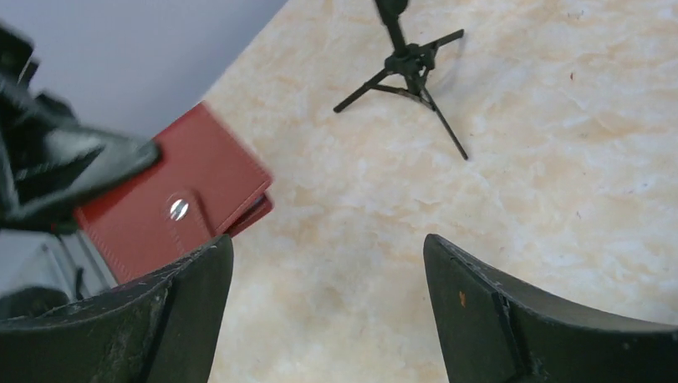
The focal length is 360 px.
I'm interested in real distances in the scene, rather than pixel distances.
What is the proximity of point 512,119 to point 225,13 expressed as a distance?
1.749 feet

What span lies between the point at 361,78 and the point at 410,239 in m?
0.247

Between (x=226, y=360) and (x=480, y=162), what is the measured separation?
1.098ft

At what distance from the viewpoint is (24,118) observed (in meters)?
0.218

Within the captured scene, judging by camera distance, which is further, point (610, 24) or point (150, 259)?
point (610, 24)

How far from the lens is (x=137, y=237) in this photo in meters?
0.205

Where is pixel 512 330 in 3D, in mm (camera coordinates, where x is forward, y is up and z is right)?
(77, -30, 37)

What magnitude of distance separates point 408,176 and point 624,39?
25.8 centimetres

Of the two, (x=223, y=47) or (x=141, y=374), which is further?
(x=223, y=47)

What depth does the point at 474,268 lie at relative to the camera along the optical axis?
105 mm

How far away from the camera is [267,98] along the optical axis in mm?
558

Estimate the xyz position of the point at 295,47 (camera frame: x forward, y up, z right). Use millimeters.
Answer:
(590, 235, -71)

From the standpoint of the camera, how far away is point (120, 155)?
0.212 metres

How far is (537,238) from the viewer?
312 mm

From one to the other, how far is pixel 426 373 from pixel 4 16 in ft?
2.120

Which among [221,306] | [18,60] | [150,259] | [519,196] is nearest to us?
[221,306]

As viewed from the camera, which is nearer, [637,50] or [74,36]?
[637,50]

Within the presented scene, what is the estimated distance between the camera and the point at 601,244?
0.952ft

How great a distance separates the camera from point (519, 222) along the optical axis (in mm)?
324

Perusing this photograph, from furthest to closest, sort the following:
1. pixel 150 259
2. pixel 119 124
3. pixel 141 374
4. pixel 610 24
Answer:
1. pixel 119 124
2. pixel 610 24
3. pixel 150 259
4. pixel 141 374

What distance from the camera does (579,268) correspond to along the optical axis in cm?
28.8

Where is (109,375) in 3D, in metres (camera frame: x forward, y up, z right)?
(0.066, -0.034, -0.042)

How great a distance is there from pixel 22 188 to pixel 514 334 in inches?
9.92
